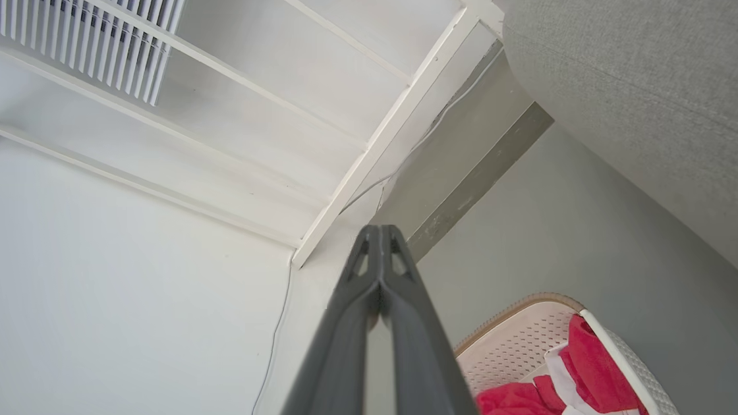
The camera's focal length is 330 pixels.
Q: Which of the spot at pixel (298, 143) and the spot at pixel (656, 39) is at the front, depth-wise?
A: Going with the spot at pixel (656, 39).
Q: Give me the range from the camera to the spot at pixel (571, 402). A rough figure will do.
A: Approximately 39 cm.
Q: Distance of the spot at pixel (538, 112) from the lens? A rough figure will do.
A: The depth is 64 cm.
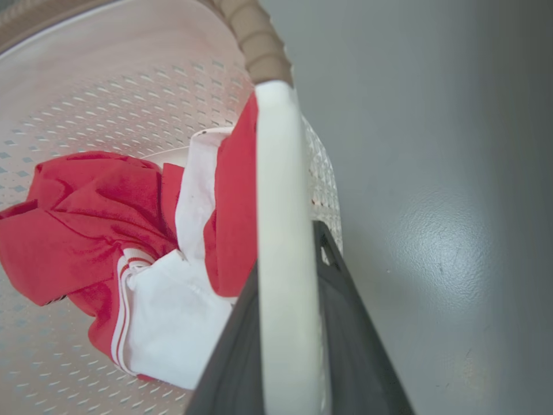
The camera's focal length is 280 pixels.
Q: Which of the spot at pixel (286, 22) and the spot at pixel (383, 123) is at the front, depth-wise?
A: Going with the spot at pixel (383, 123).
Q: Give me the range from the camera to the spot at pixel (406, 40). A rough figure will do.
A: Approximately 27 cm.
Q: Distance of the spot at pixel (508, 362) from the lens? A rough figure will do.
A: The depth is 21 cm.
